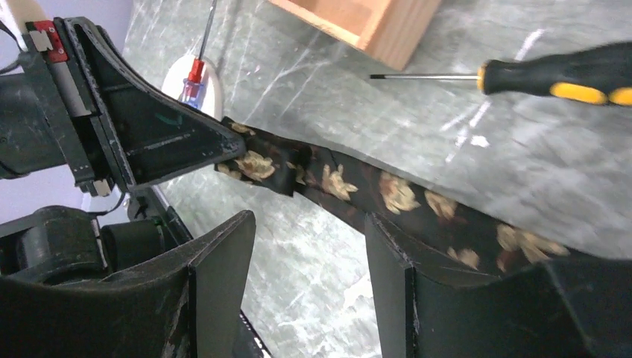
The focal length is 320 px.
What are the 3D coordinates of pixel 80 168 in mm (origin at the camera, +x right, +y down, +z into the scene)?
(-135, -5, 179)

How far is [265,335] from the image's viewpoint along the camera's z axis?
0.30 meters

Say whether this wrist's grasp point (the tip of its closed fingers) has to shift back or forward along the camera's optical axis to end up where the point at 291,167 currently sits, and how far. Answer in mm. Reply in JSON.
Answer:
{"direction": "forward", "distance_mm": 90}

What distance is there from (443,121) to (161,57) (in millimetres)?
379

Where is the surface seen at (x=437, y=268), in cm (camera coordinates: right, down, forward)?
(2.8, 2.2, 7.9)

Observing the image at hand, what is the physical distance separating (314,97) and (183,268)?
0.654ft

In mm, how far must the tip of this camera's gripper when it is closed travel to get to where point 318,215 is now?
110

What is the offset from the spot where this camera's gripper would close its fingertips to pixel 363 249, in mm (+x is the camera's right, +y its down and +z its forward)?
(36, 33, 84)

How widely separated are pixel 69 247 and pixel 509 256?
1.210ft

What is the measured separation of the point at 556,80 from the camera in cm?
14.4

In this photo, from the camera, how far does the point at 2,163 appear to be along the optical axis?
0.18m

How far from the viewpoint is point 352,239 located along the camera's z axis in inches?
9.41

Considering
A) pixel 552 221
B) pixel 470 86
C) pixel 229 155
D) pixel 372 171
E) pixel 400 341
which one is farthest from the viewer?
pixel 229 155

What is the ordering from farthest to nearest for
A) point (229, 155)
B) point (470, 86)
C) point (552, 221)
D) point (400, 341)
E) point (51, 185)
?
point (51, 185) → point (229, 155) → point (470, 86) → point (552, 221) → point (400, 341)

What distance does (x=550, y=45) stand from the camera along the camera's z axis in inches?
6.35

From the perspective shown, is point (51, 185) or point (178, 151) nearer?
point (178, 151)

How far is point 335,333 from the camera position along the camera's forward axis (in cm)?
25.1

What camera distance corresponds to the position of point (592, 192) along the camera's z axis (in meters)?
0.15

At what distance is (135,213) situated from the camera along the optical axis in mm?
446

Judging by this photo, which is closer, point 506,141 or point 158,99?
point 506,141

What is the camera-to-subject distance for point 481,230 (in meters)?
0.18

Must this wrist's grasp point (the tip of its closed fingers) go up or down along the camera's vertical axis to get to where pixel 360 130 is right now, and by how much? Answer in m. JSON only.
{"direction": "up", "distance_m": 0.052}

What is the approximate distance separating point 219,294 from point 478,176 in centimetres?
15.2

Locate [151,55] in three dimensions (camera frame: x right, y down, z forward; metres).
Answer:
(-0.230, -0.164, 0.433)

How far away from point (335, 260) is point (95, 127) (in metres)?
0.18

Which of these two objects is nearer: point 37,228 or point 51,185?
point 37,228
